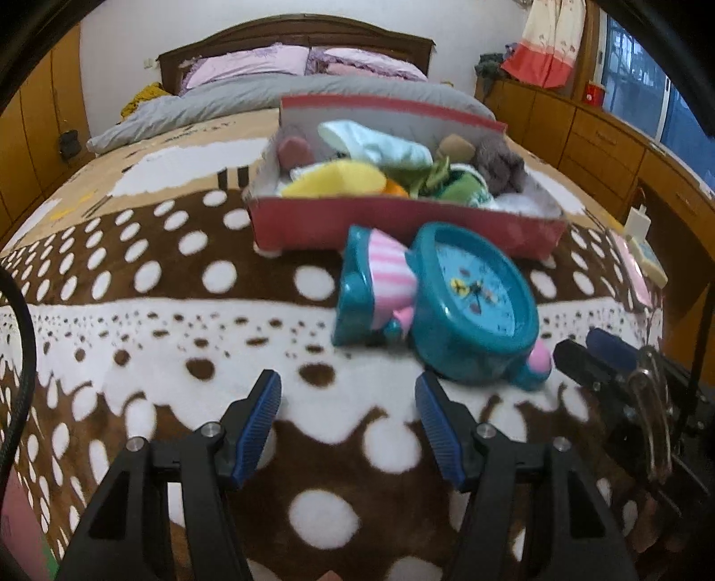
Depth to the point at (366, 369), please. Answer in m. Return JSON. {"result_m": 0.141}
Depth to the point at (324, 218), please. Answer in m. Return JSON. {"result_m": 0.178}
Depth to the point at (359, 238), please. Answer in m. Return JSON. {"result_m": 0.155}
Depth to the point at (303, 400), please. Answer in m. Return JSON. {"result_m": 0.128}
